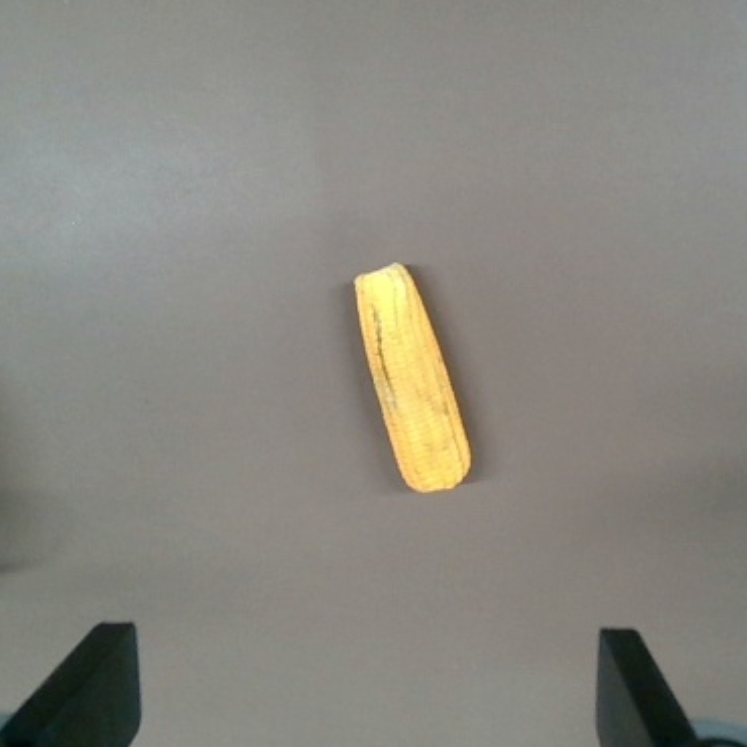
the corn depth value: 51.1 centimetres
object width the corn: 5.1 centimetres
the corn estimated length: 15.1 centimetres
